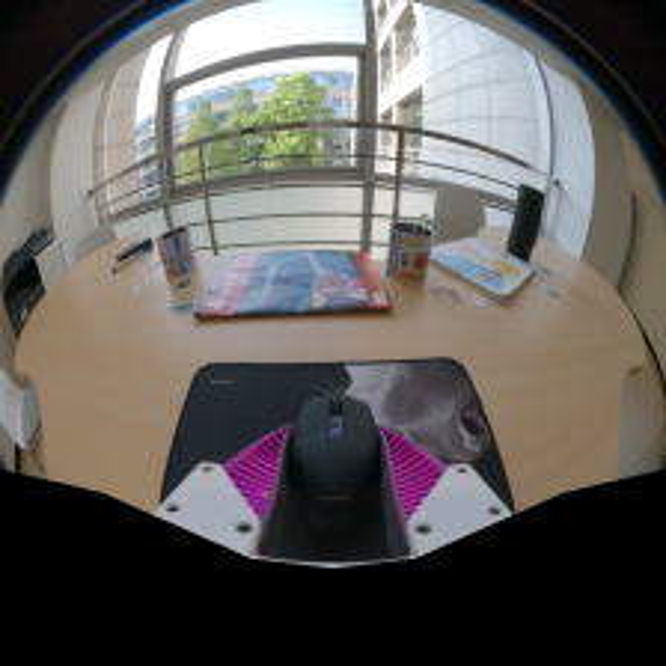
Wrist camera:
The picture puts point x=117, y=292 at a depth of 415 millimetres.
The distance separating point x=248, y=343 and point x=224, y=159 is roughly 1733 millimetres.
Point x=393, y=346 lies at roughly 300 millimetres from the camera.
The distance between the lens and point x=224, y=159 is 1371 millimetres.
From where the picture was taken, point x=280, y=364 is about 274 millimetres away.
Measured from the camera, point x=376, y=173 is 1466 millimetres away.
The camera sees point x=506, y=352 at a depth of 290 millimetres.
